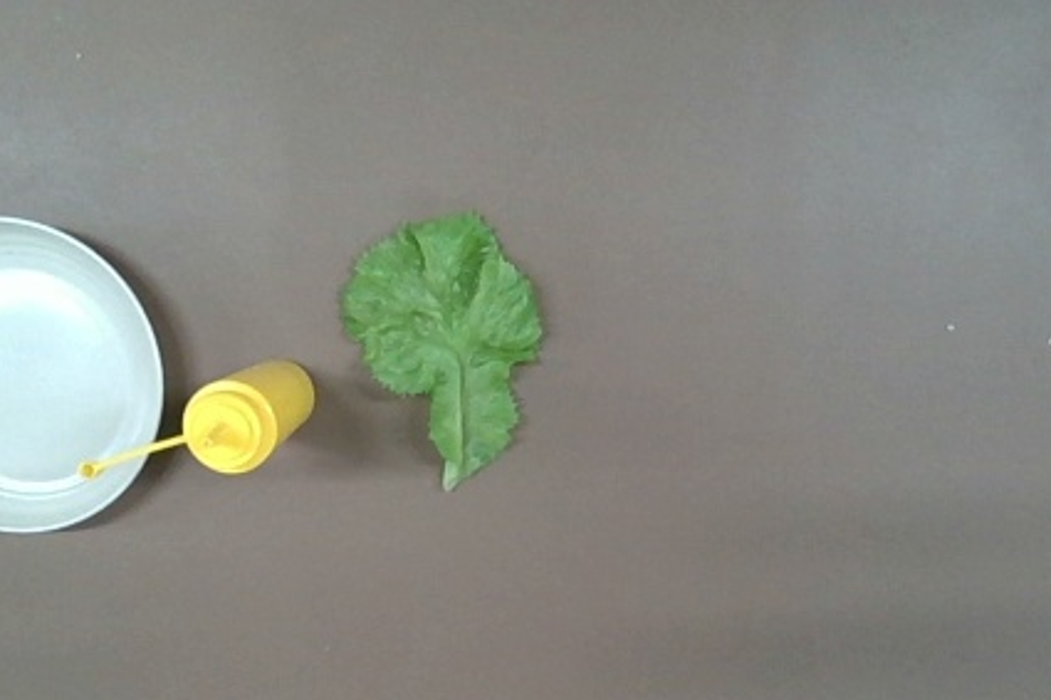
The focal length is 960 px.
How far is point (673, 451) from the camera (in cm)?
62.5
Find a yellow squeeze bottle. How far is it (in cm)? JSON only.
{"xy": [251, 416], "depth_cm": 47.4}
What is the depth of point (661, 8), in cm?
57.1
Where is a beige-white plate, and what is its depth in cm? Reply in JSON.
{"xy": [6, 374], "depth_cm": 61.8}
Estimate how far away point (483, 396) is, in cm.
60.6
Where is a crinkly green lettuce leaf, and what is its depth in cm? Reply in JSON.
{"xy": [448, 337], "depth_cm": 59.5}
